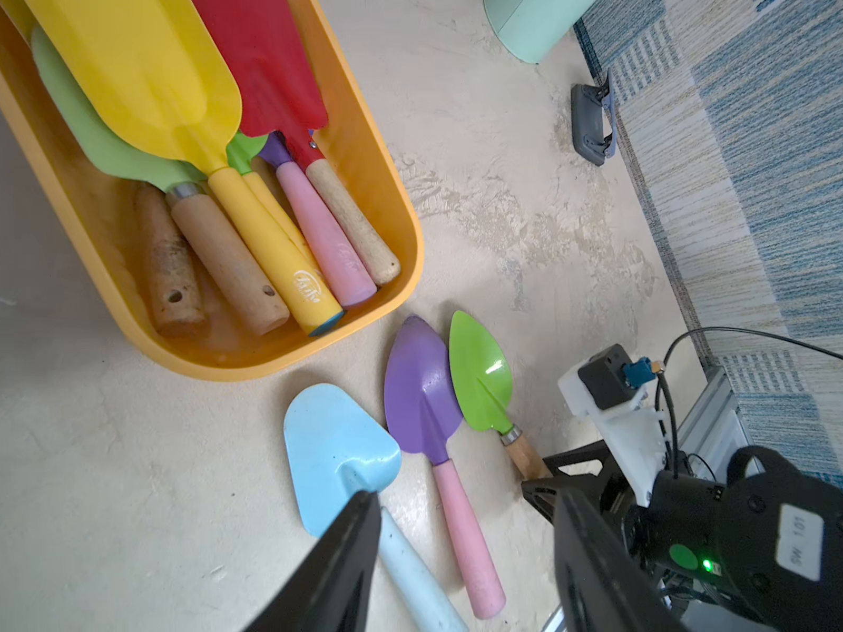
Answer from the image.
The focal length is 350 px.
Name the object, the wooden handle near (x=525, y=455) or the pink handle near (x=469, y=537), that is farther from the gripper's fingertips.
the wooden handle
Looking through the camera, how would the wooden handle near (x=525, y=455) have to move, left/right, up/down and forward/back, to end up at the yellow-orange storage box near (x=384, y=180)? No need to be exact.
11 cm to the left / 20 cm up / 7 cm back
